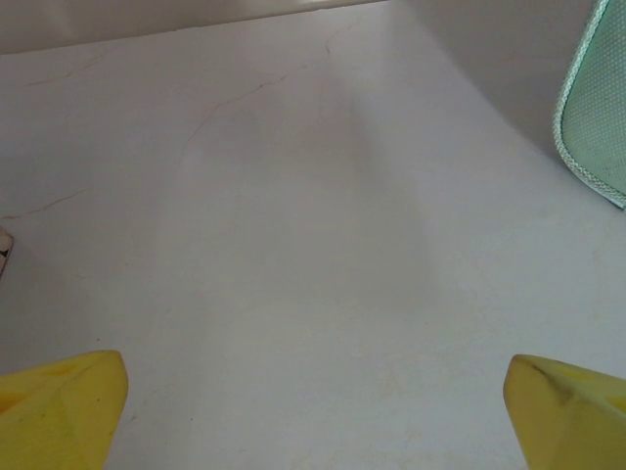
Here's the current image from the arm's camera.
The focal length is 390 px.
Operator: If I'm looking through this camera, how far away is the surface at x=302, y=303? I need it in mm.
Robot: Roughly 173 mm
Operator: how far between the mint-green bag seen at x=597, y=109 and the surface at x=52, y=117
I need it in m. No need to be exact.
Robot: Roughly 0.36 m
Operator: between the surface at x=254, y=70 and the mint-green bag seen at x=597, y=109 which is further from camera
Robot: The surface at x=254, y=70
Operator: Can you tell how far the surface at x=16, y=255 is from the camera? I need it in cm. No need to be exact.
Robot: Roughly 22 cm
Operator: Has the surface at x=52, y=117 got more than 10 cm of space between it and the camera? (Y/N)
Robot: Y
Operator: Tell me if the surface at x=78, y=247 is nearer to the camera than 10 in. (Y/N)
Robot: Y
